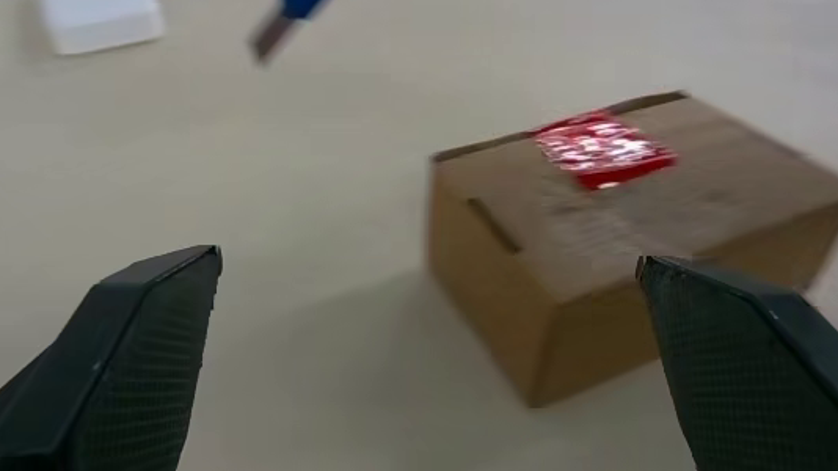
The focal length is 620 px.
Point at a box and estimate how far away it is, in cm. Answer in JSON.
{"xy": [535, 253], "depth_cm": 22.1}
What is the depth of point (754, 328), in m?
0.072
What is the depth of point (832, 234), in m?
0.256
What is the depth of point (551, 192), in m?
0.249
